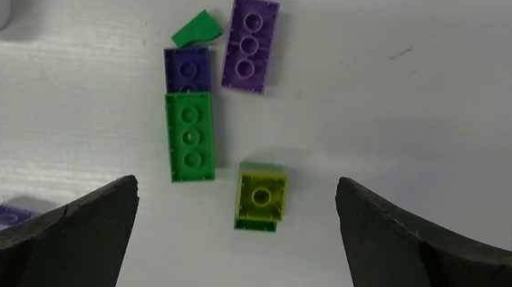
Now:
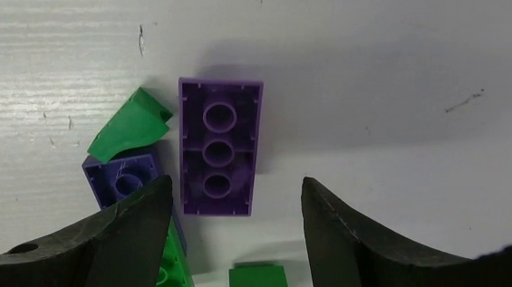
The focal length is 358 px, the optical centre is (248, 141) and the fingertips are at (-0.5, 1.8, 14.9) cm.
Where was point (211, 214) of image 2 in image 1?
[238, 88]
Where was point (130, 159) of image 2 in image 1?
[194, 50]
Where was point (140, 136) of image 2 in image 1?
[204, 33]
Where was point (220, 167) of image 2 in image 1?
[249, 55]
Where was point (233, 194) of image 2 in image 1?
[254, 77]
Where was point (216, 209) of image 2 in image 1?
[241, 85]
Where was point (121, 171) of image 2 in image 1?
[186, 58]
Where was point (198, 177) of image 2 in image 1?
[234, 62]
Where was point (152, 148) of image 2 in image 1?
[207, 50]
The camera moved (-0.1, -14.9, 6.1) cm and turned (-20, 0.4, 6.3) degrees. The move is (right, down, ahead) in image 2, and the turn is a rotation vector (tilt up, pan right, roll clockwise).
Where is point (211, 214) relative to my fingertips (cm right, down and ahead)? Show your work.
Same point in image 1: (238, 88)
Lens distortion: small
Corrected for the turn = (238, 88) rotated by (20, -0.4, -6.3) degrees = (220, -51)
Shift in y = -51 − 214 = -265 px
Pixels from centre = -51 − 141 = -192 px
Depth = (focal length × move down − pixels from centre × move ahead) / shift = (358 × (-14.9) − (-192) × 6.1) / (-265) = (-5334.2 − (-1171.2)) / (-265) = -4163 / (-265) = 15.7 cm
Right of the camera = (x − centre x) × depth / focal length = (211 − 248) × 15.7 / 358 = -1.6 cm
Down from the camera = (y − centre y) × depth / focal length = (214 − 141) × 15.7 / 358 = 3.2 cm
From the fingertips = (right, down, depth) − fingertips = (-1.6, 3.2, 15.7) − (-0.5, 1.8, 14.9) = (-1.1, 1.4, 0.8) cm
Between the fingers? maybe
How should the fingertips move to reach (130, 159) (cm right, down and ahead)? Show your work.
Same point in image 1: (194, 50)
Lens distortion: small
Corrected for the turn = (194, 50) rotated by (20, -0.4, -6.3) degrees = (163, -94)
Shift in y = -94 − 159 = -253 px
Pixels from centre = -94 − 141 = -235 px
Depth = (focal length × move down − pixels from centre × move ahead) / shift = (358 × (-14.9) − (-235) × 6.1) / (-253) = (-5334.2 − (-1433.5)) / (-253) = -3900.7 / (-253) = 15.4 cm
Right of the camera = (x − centre x) × depth / focal length = (130 − 248) × 15.4 / 358 = -5.1 cm
Down from the camera = (y − centre y) × depth / focal length = (159 − 141) × 15.4 / 358 = 0.8 cm
From the fingertips = (right, down, depth) − fingertips = (-5.1, 0.8, 15.4) − (-0.5, 1.8, 14.9) = (-4.6, -1.0, 0.5) cm
Between the fingers? maybe
